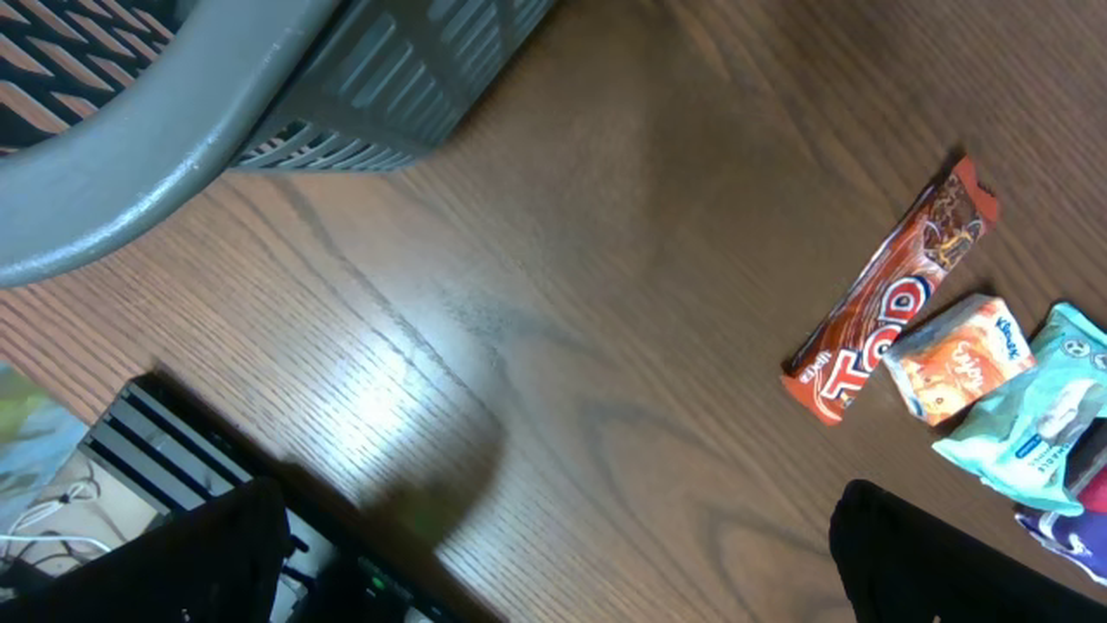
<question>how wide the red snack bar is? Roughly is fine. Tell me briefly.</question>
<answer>Best guess: 4 cm.</answer>
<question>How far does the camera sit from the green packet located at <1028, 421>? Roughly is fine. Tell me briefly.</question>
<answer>Approximately 33 cm.</answer>
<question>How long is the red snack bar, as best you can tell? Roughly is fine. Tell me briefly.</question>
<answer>Somewhere around 17 cm.</answer>
